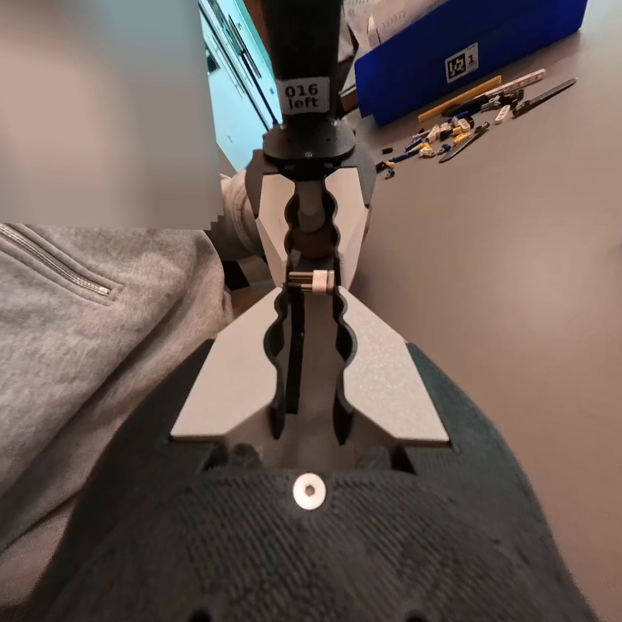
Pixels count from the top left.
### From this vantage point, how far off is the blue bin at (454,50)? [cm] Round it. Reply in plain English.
Approximately 37 cm.

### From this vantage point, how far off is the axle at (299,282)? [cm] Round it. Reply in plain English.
Approximately 15 cm.

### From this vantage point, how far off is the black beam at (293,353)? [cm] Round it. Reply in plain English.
Approximately 17 cm.

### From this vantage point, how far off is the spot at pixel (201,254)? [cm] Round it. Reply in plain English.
Approximately 31 cm.

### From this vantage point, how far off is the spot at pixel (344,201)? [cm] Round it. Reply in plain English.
Approximately 18 cm.

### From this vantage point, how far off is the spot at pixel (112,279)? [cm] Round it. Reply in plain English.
Approximately 22 cm.

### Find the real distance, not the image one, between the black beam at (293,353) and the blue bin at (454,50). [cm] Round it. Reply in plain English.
approx 49 cm

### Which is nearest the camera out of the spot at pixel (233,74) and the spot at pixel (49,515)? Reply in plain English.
The closer one is the spot at pixel (49,515).

